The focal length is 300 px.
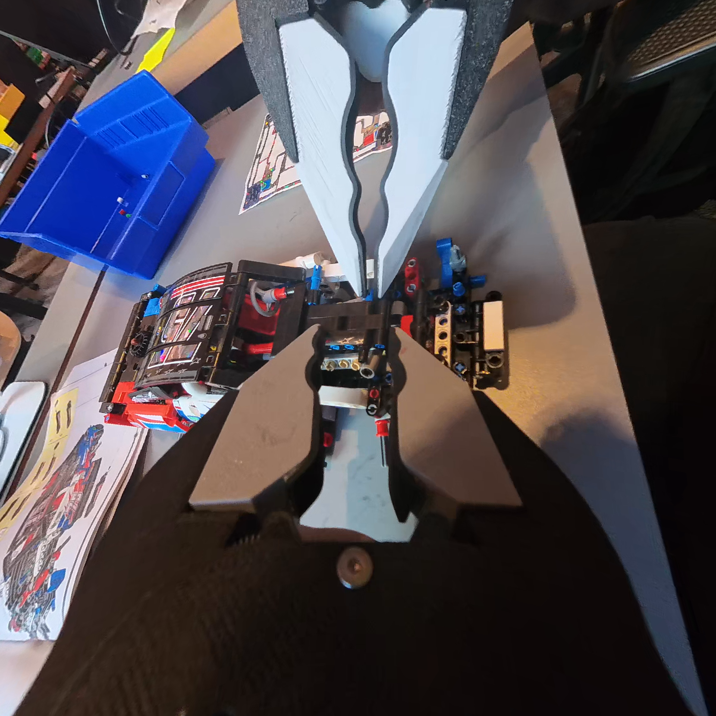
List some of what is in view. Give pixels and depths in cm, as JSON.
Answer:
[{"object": "car model", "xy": [292, 319], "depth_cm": 16.3}]

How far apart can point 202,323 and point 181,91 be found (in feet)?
1.57

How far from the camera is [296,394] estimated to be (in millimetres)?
92

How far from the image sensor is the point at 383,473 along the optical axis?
165 millimetres

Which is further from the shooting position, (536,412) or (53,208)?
(53,208)

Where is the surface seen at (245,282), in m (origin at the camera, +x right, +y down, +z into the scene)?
(-0.065, -0.043, 0.172)

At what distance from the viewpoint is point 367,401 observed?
0.14 metres

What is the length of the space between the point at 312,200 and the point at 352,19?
0.212 ft

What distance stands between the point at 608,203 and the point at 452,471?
76.5 centimetres

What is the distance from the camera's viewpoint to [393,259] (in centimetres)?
13.9

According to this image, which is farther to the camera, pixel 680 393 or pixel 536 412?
pixel 680 393

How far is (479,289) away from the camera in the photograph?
0.574 ft

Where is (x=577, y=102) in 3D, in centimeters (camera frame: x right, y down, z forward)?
(55.5, -64.5, 75.9)

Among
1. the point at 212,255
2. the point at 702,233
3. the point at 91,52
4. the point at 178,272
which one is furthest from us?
the point at 91,52

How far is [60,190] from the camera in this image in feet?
1.55

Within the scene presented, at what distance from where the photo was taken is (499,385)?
0.498 feet

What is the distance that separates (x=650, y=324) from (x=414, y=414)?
0.693ft

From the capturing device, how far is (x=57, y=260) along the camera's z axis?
104.49 inches
